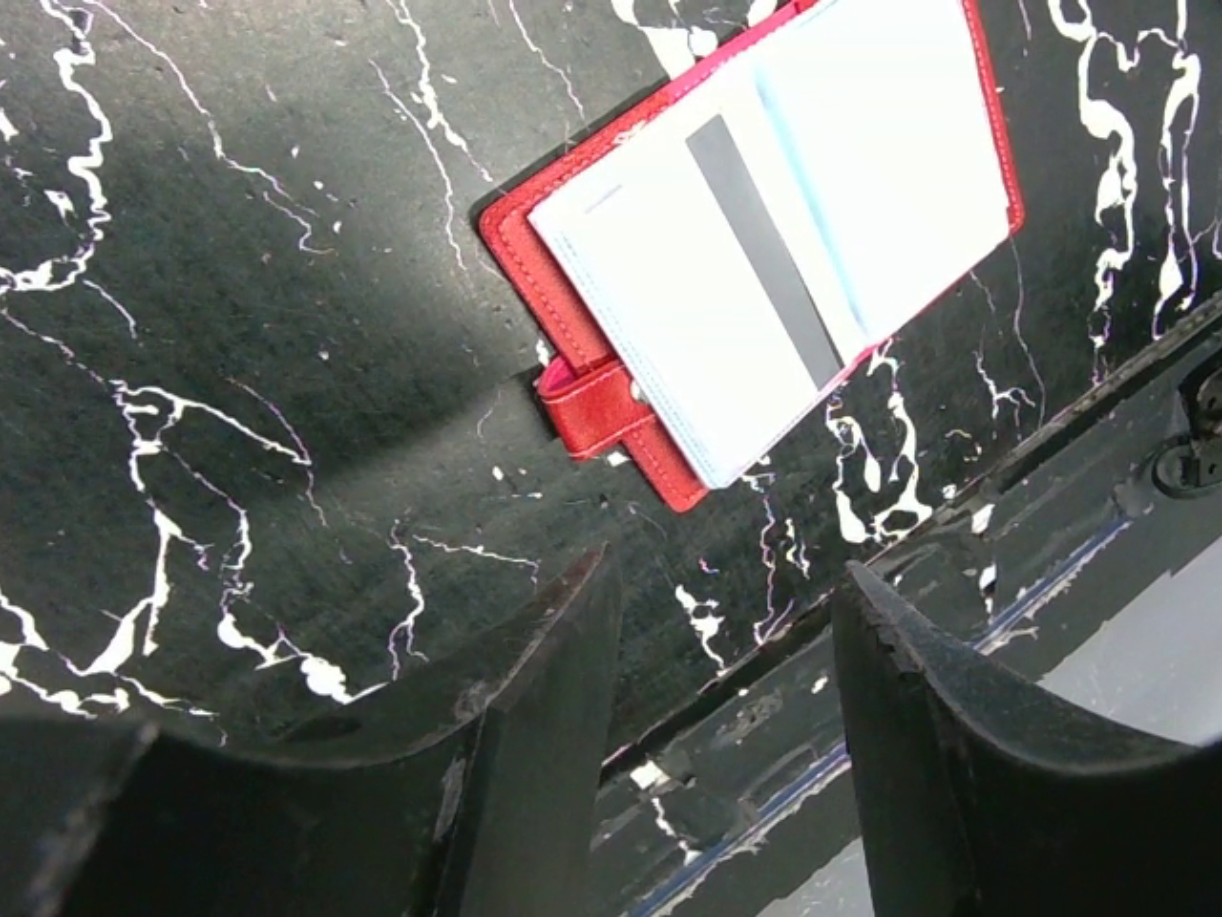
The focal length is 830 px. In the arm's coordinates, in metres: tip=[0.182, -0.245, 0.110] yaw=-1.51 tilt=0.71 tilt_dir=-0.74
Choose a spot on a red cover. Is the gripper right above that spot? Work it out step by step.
Red cover: pixel (594, 402)
Going straight down, the gripper lands at: (560, 428)
Error right in the picture ≈ 0.010 m
Error up in the picture ≈ 0.004 m
Picture right, in the arm's axes = (cos(yaw), sin(yaw)) = (cos(-1.51), sin(-1.51)) = (0.061, -0.998)
Picture up, in the arm's axes = (-sin(yaw), cos(yaw)) = (0.998, 0.061)
Move = error right · picture right + error up · picture up = 0.010 · (0.061, -0.998) + 0.004 · (0.998, 0.061) = (0.005, -0.010) m
Target = tip + move = (0.182, -0.245) + (0.005, -0.010) = (0.187, -0.255) m
Distance to move = √(0.005² + (-0.010)²) = 0.011 m
Lined up (within 0.02 m)? 0.011 < 0.02, so yes
